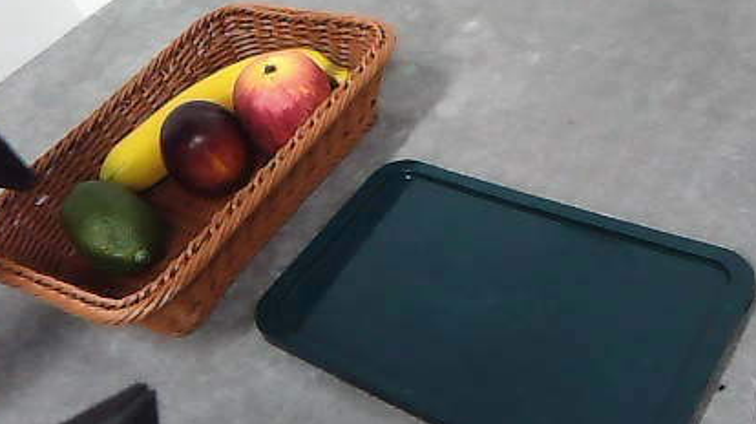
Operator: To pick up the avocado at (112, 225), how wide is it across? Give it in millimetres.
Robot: 52 millimetres
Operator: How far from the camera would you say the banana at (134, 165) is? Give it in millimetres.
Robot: 596 millimetres
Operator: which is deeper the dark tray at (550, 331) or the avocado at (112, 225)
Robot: the avocado
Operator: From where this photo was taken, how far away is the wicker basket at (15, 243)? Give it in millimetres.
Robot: 568 millimetres
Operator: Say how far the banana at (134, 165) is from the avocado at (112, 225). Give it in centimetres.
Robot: 6.7 centimetres
